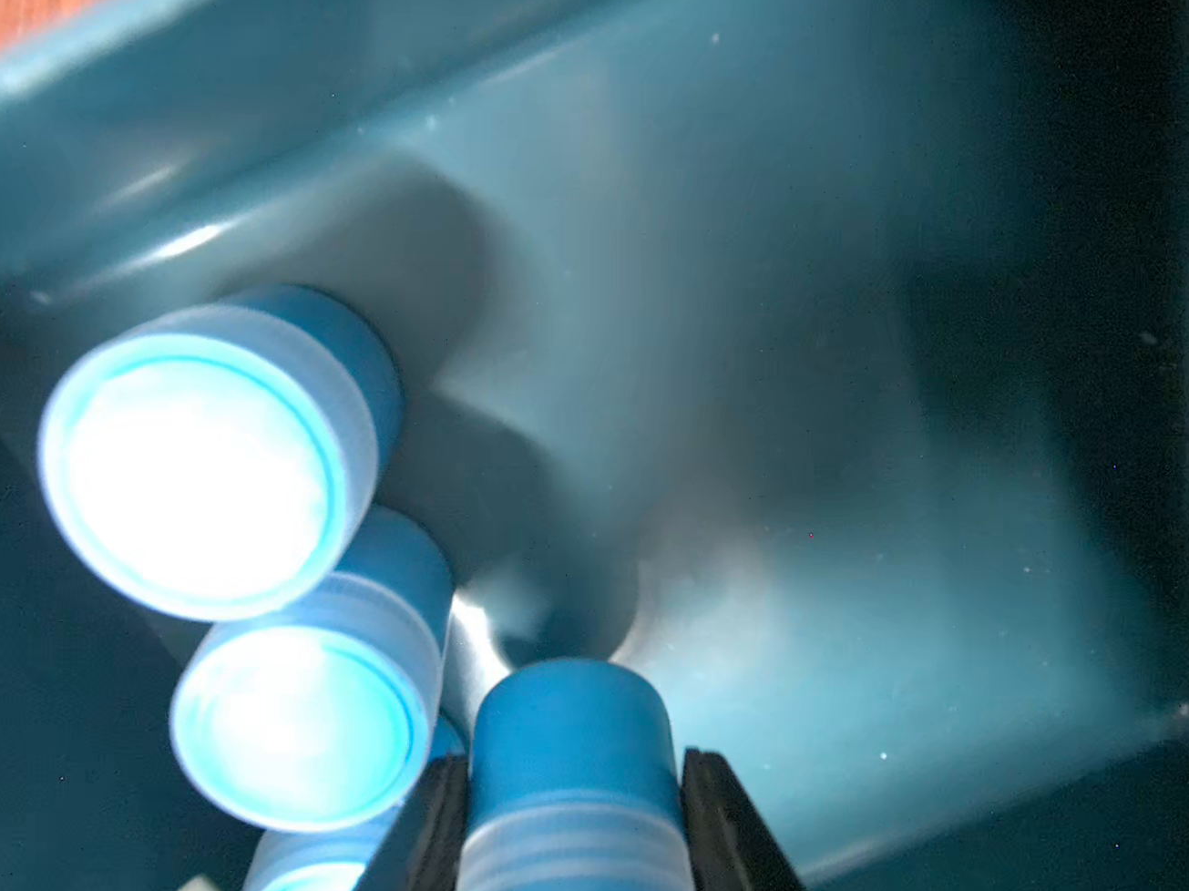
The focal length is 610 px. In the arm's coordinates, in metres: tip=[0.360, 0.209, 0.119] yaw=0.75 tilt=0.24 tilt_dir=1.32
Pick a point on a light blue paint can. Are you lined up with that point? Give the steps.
Light blue paint can: pixel (573, 816)
Spot straight below the gripper: (590, 799)
Error right in the image ≈ -0.005 m
Error up in the image ≈ 0.013 m (as if seen from straight overhead; perspective puts the point's pixel below the landing spot)
Image right, in the arm's axes = (cos(yaw), sin(yaw)) = (cos(0.75), sin(0.75)) = (0.732, 0.682)
Image up, in the arm's axes = (-sin(yaw), cos(yaw)) = (-0.682, 0.732)
Move = error right · image right + error up · image up = -0.005 · (0.732, 0.682) + 0.013 · (-0.682, 0.732) = (-0.013, 0.006) m
Target = tip + move = (0.360, 0.209) + (-0.013, 0.006) = (0.347, 0.215) m
Distance to move = √((-0.013)² + 0.006²) = 0.014 m
Lined up (within 0.02 m)? 0.014 < 0.02, so yes
